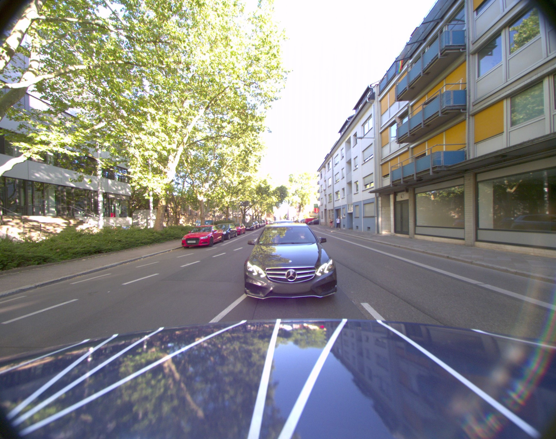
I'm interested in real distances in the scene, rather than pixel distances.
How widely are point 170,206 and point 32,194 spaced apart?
2434cm

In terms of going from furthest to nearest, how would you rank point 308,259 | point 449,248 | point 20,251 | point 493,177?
1. point 449,248
2. point 493,177
3. point 20,251
4. point 308,259

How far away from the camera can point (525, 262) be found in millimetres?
6468

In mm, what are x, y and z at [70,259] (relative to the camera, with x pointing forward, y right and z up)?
(8077, -8627, -1572)

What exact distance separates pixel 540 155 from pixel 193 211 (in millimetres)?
56622

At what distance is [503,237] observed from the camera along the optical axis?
7.73 m

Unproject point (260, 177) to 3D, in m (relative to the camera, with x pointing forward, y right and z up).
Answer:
(31.78, -2.96, 7.24)

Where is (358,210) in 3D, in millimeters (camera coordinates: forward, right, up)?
(22310, 9125, 1315)

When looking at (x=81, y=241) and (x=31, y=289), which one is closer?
(x=31, y=289)

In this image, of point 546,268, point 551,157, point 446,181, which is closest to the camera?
point 546,268

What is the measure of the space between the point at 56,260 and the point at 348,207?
25.9 meters

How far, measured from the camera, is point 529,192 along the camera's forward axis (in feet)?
41.6

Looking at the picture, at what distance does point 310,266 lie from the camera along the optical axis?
3.61m

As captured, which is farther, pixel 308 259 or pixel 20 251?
pixel 20 251

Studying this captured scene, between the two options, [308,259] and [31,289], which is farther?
[31,289]

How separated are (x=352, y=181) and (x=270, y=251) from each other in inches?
892

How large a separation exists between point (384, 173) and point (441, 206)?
5.12 m

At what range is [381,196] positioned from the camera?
670 inches

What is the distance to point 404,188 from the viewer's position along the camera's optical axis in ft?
45.0

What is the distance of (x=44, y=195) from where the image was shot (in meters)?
17.9

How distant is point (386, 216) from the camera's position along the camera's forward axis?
664 inches

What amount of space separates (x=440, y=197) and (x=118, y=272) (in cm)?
1780

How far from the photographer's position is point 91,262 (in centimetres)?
851
